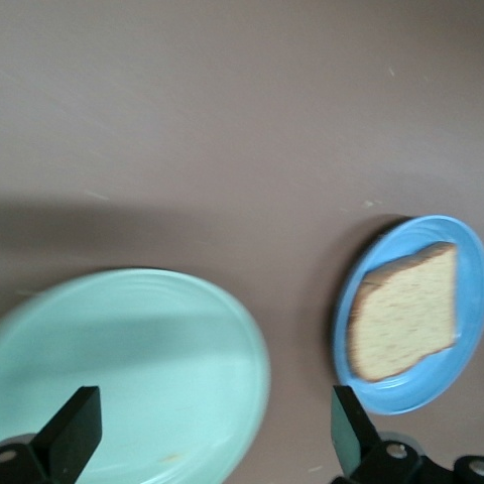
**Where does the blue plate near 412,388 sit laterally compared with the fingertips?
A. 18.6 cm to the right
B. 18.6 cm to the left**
A

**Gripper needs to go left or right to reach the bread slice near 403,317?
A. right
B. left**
A

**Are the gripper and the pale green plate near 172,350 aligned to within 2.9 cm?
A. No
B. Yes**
A

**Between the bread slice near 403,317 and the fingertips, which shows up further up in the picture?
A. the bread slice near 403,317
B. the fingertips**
A

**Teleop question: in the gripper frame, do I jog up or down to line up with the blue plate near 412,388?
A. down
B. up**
A

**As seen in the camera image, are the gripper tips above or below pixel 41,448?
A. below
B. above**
B

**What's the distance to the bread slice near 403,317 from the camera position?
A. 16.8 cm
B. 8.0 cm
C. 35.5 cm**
C

